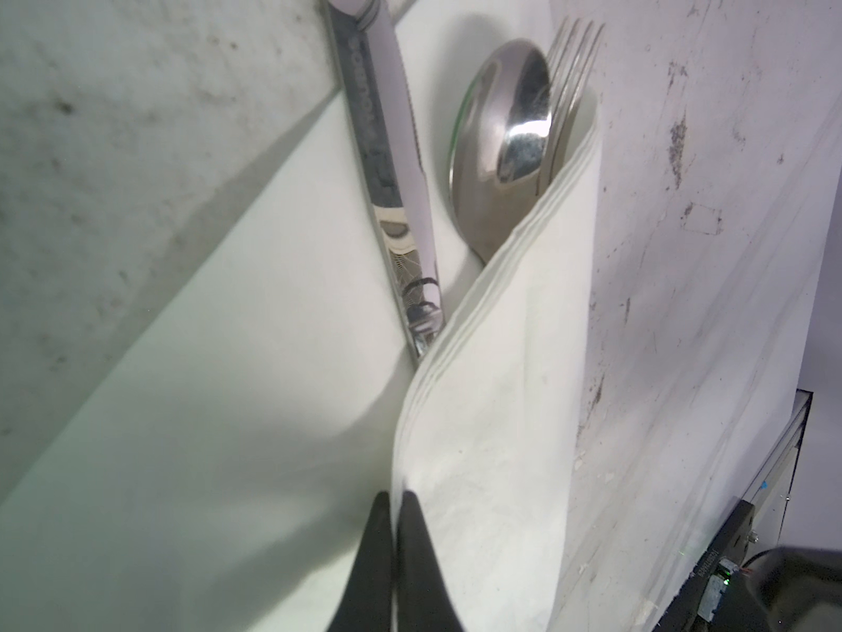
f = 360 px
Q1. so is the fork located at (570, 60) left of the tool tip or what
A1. no

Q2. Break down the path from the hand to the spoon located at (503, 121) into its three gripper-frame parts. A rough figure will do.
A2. 0.03 m right, 0.09 m up, 0.03 m forward

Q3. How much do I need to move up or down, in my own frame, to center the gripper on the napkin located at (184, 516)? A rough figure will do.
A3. 0.02 m up

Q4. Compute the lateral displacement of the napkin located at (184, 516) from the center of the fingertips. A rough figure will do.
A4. 0.04 m left

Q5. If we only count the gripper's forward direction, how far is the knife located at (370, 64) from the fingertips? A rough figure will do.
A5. 0.03 m

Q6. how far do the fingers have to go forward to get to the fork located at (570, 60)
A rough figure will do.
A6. 0.07 m

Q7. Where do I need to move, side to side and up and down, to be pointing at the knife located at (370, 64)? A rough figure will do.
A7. 0.00 m left, 0.10 m up

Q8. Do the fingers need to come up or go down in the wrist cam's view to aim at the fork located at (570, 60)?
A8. up

